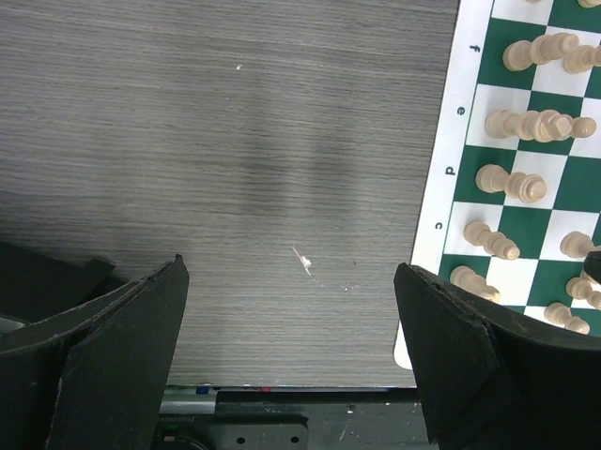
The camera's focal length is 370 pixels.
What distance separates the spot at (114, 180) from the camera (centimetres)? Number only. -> 22.0
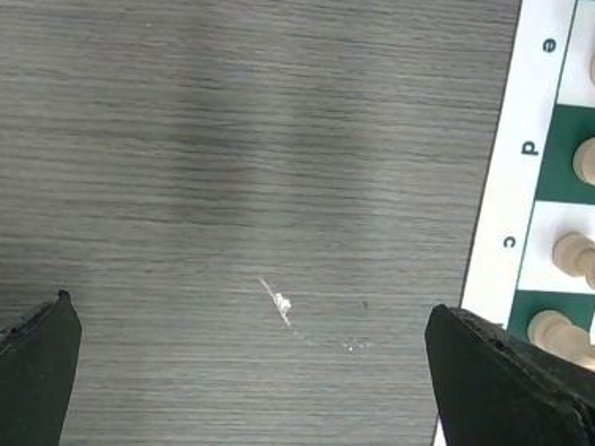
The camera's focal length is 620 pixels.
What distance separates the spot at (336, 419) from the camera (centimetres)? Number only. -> 26.0
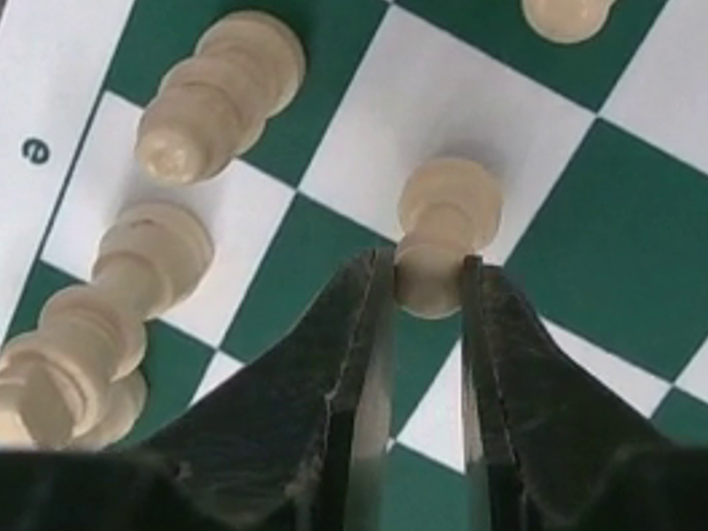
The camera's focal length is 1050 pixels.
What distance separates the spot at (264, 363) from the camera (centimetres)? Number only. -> 10.5
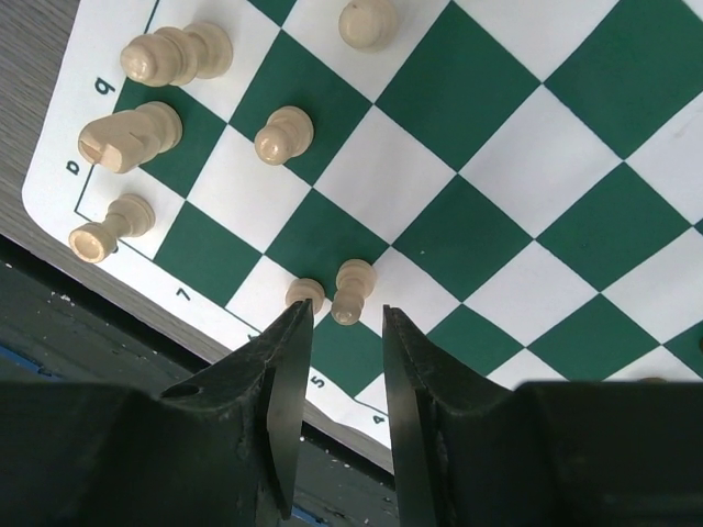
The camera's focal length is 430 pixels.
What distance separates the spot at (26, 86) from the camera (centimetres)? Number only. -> 15.6
